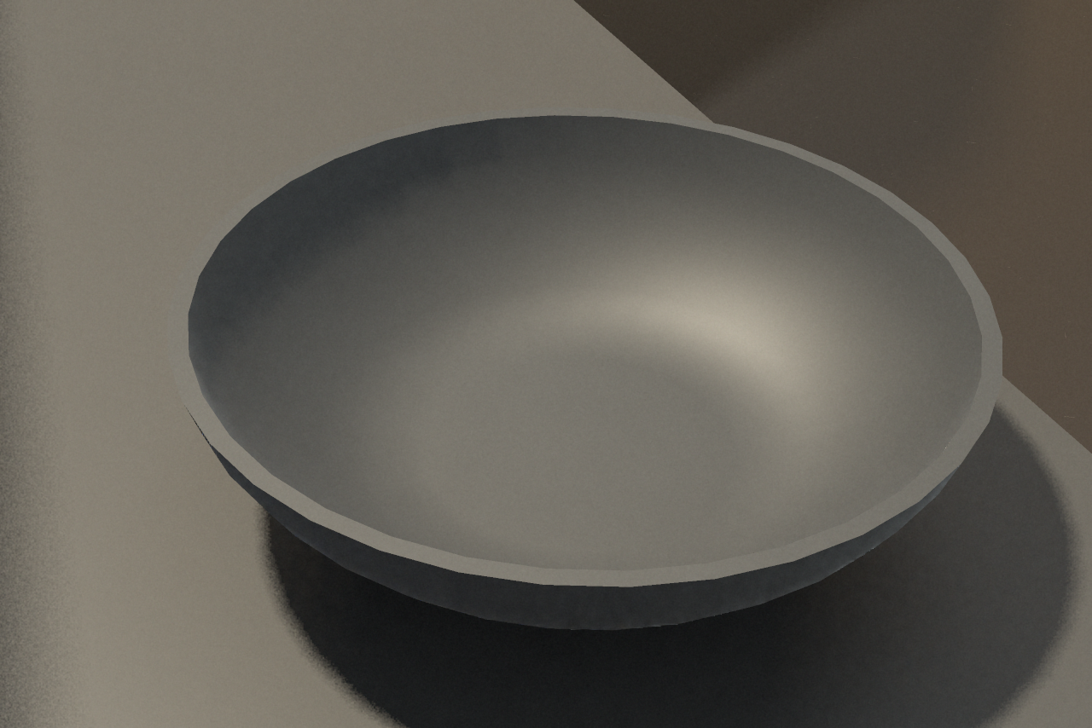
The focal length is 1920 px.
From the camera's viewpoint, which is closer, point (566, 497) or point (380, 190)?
point (566, 497)

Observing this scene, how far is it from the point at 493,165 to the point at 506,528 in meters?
0.076

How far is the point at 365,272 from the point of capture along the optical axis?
32.4 centimetres

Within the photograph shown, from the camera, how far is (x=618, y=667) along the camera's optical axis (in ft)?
0.889

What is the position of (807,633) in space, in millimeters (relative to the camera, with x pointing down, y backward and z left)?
(39, -277, -38)

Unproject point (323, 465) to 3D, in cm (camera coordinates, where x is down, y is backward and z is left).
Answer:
(1.5, -29.4, 3.4)

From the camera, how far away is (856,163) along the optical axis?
2.173 m

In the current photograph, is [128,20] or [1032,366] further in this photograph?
[1032,366]

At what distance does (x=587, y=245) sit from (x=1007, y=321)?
1.650m

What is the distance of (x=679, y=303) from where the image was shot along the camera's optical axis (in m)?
0.332

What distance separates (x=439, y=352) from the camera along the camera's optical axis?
32.4 centimetres

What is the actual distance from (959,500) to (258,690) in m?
0.114

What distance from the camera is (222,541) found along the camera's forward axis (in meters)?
0.291

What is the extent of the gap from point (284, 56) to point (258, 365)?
0.453ft

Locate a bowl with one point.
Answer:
(583, 363)

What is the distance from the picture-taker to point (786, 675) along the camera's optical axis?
0.270m

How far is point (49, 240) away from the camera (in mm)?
357
